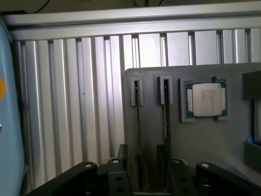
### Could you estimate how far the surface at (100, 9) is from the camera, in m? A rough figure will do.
Roughly 0.22 m

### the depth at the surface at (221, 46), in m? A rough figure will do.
Roughly 0.23 m

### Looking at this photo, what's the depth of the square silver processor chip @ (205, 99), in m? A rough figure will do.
Roughly 0.20 m

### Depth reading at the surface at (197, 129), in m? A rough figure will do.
Roughly 0.22 m

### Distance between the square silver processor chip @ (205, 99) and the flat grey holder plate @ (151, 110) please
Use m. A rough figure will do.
Roughly 0.07 m

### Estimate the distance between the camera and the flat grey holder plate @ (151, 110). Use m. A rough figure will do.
Roughly 0.22 m

